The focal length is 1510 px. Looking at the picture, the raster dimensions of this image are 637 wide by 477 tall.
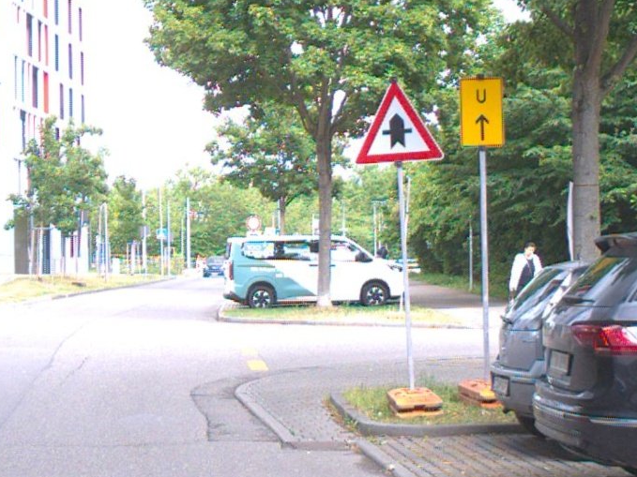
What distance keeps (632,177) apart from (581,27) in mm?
23874

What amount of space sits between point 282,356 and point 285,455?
11.4 meters

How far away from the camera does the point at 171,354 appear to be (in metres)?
23.8

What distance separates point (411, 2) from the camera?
3340 centimetres

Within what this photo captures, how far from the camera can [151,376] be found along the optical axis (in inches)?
775

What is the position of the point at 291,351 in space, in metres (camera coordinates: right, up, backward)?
(-0.45, -1.74, -24.57)

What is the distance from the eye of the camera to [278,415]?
14.8 metres

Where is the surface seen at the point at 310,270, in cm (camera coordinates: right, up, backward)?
(-26, -82, -4149)

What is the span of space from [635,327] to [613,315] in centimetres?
15

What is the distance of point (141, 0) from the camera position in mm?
35340

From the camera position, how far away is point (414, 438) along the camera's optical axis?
12978 mm

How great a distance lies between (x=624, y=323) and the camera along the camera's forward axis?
8.93 meters

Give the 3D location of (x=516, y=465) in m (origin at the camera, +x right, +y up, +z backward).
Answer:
(1.42, -1.56, -11.14)

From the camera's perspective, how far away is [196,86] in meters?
38.0

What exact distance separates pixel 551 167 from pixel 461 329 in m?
9.50

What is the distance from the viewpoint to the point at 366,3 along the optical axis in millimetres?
32837
